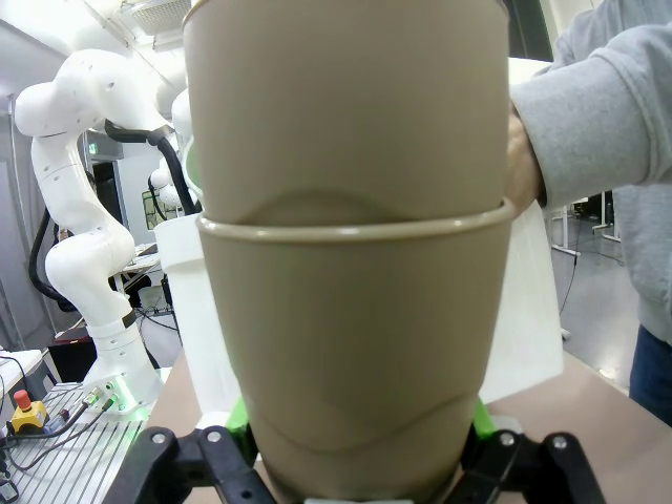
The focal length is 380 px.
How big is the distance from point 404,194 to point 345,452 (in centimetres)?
5.9

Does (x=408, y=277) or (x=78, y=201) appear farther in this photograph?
(x=78, y=201)

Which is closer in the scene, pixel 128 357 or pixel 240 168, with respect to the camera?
pixel 240 168

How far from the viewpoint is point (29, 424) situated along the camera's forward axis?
0.608m

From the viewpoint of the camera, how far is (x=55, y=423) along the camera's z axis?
0.636 metres

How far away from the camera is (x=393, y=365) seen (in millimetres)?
71

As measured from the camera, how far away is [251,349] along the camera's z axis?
0.255ft

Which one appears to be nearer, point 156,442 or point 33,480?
point 156,442

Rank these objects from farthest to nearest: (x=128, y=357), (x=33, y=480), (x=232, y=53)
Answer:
(x=128, y=357)
(x=33, y=480)
(x=232, y=53)

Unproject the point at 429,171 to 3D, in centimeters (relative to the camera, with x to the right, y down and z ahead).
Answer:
(1.7, -1.5, 6.1)

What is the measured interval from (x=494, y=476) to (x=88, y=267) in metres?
0.782

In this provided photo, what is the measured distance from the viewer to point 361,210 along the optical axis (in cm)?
6.3

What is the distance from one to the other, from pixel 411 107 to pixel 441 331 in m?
0.042

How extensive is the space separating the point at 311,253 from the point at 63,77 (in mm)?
795

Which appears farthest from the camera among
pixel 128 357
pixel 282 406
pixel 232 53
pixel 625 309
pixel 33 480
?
pixel 625 309

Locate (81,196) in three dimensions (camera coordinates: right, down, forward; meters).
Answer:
(-0.524, -0.138, 0.689)

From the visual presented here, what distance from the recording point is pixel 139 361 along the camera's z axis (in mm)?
772

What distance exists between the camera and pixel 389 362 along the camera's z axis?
0.233 ft

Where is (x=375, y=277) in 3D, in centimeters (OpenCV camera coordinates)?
(0.8, 0.3, 6.4)

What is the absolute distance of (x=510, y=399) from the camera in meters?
0.364

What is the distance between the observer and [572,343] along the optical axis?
181.5cm

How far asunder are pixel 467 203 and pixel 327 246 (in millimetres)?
27

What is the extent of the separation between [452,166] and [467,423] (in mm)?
69
